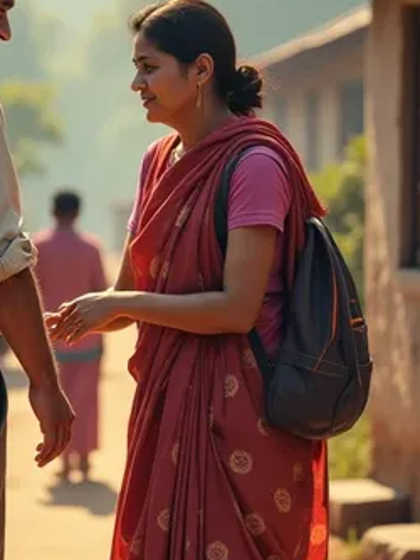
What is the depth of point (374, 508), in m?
8.586
